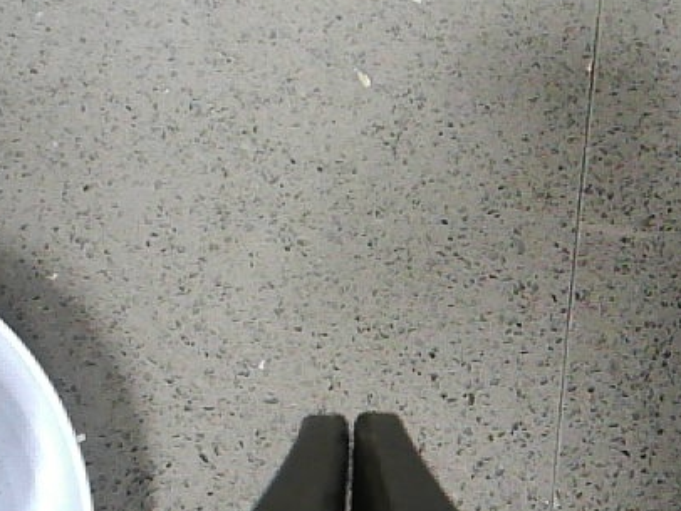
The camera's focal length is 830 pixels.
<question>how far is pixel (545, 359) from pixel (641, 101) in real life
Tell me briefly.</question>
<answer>About 0.116 m apart.</answer>
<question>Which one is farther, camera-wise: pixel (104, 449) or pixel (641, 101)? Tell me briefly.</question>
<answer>Pixel (641, 101).</answer>
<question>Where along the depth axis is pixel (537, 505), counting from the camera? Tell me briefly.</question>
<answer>Around 0.289 m.</answer>
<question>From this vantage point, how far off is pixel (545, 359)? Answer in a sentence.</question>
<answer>I'd say 0.305 m.</answer>
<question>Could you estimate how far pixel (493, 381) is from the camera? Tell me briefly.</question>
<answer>Approximately 0.301 m.</answer>
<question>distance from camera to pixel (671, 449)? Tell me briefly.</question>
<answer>Approximately 0.296 m.</answer>
